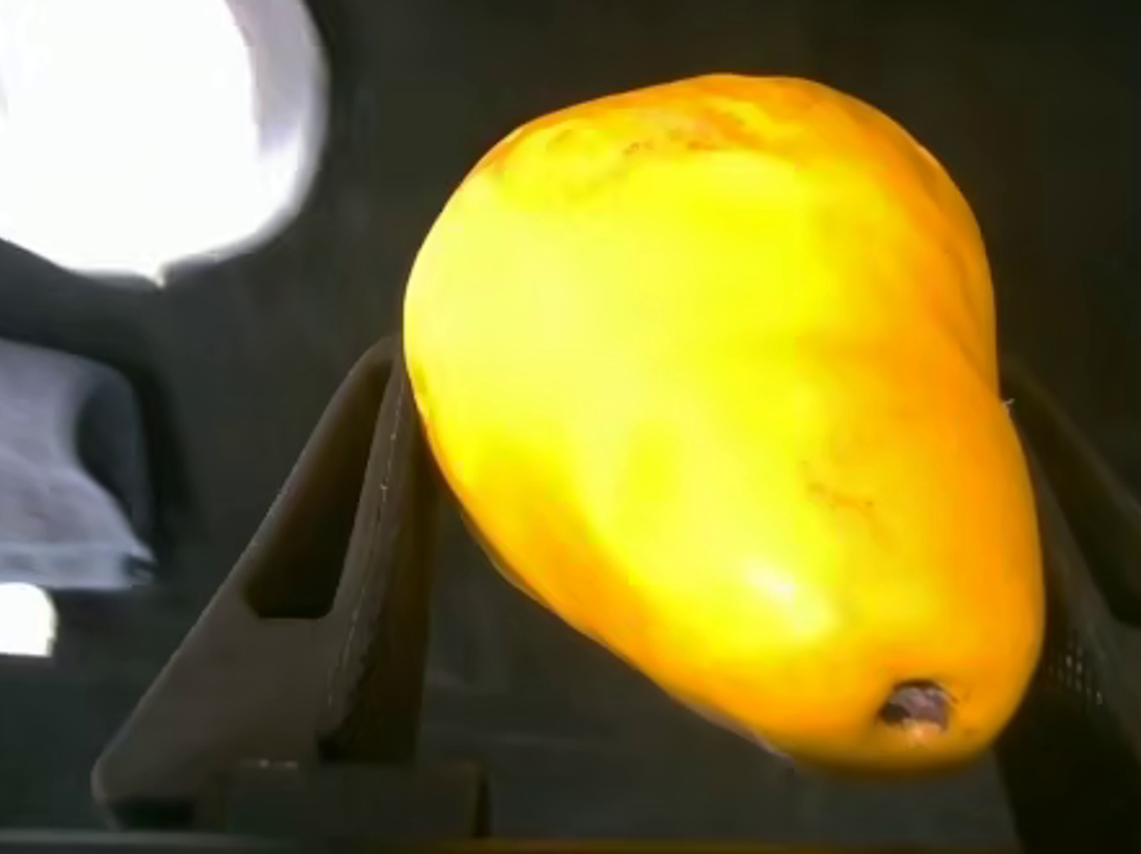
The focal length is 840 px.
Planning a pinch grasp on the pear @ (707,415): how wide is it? approximately 5.6 cm
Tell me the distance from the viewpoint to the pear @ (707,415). approximately 7.1 cm
